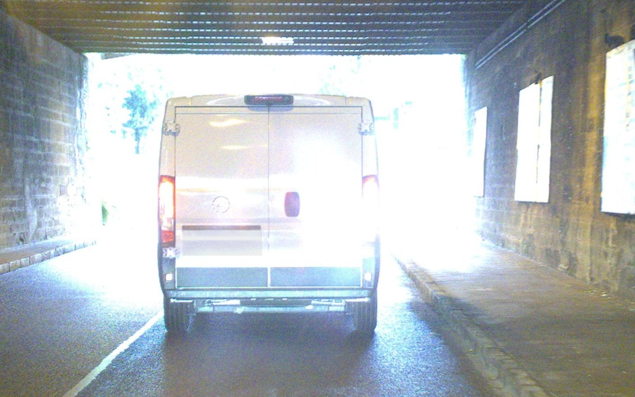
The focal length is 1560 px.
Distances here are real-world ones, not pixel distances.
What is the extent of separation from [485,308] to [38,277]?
8.23m

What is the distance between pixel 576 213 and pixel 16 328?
866cm

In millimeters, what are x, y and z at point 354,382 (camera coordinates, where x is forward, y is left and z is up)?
(11171, -267, -1306)

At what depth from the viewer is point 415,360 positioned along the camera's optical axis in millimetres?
12374

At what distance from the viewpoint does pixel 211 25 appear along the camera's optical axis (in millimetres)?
31234

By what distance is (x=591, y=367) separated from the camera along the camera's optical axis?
1087 centimetres

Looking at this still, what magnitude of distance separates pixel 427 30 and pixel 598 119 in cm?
1376

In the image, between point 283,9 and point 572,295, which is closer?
point 572,295

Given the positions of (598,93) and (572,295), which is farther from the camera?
(598,93)

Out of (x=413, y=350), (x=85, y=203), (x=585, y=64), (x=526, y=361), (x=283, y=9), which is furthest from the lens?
(x=85, y=203)

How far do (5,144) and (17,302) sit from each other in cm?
853

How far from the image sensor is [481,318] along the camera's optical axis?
575 inches

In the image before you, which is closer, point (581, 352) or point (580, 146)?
point (581, 352)

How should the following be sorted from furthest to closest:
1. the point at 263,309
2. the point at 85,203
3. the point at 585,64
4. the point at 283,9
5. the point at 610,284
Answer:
the point at 85,203 > the point at 283,9 > the point at 585,64 > the point at 610,284 > the point at 263,309

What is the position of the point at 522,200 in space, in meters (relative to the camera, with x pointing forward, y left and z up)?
(27.05, -3.55, -0.03)

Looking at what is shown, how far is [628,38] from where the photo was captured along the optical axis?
16928 mm

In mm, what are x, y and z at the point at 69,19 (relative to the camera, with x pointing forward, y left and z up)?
(31393, 4975, 3561)

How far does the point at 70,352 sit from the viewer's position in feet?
42.5

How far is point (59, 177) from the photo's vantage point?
101ft

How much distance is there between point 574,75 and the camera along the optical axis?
21604mm

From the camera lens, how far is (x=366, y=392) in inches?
423

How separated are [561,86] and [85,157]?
1432cm

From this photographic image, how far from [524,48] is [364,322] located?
567 inches
